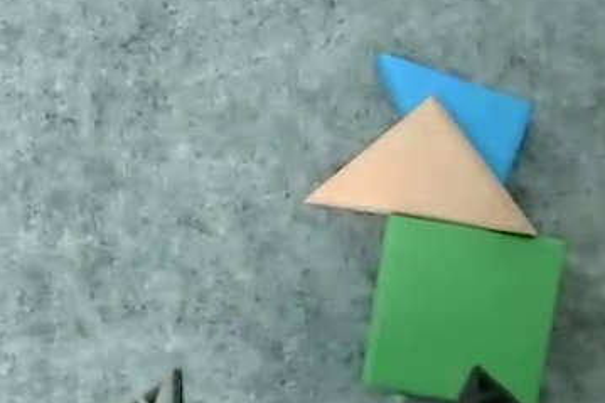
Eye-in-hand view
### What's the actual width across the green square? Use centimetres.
3.2 cm.

